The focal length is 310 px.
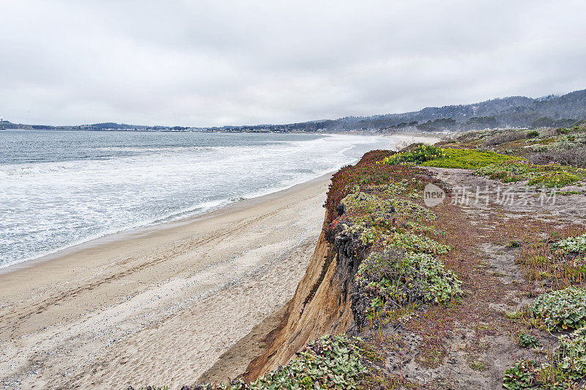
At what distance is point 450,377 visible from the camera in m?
3.07

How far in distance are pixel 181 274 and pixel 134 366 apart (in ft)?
15.0

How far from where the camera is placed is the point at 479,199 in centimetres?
981

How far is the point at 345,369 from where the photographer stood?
312cm

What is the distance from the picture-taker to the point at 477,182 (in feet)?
39.2

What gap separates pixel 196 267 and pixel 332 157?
4412 cm

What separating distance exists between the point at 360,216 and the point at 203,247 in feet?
30.4

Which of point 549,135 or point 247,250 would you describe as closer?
point 247,250

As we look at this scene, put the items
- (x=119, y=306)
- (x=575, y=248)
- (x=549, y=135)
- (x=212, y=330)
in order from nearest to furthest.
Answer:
(x=575, y=248)
(x=212, y=330)
(x=119, y=306)
(x=549, y=135)

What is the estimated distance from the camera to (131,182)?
2831 centimetres

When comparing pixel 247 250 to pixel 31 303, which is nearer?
pixel 31 303

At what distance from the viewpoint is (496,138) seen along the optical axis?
35219 mm

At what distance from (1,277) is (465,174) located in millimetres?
18796

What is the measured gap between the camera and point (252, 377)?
5.76 meters

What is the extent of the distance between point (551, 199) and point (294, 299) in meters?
7.80

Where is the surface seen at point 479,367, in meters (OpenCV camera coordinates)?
(1.89, 1.75, 3.14)

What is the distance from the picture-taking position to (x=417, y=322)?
149 inches

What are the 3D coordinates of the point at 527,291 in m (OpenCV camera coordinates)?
(3.19, 1.31, 4.22)

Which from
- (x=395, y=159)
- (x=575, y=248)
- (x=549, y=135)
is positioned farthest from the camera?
(x=549, y=135)

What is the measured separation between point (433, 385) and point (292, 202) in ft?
60.6

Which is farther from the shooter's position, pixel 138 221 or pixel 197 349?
pixel 138 221

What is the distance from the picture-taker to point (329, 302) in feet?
19.1

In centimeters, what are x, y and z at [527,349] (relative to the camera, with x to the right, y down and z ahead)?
(244, 161, 323)
